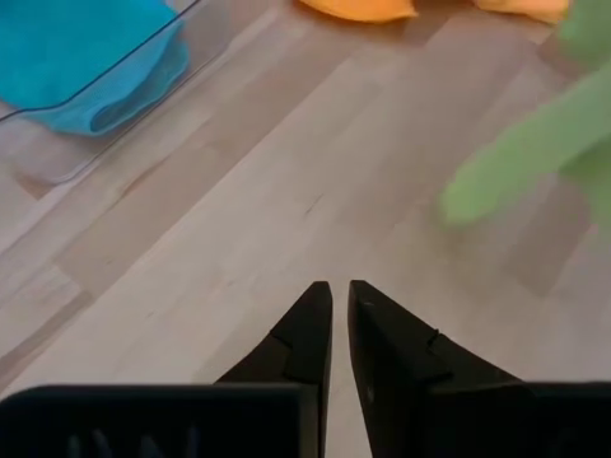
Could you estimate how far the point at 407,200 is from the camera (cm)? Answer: 37 centimeters
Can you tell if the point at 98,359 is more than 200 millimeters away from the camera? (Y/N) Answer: Y
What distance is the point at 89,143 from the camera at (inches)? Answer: 14 inches
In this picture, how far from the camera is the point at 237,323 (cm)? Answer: 32 centimeters
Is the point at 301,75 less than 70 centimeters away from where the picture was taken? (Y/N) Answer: Y
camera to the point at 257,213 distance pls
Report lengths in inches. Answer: 14 inches
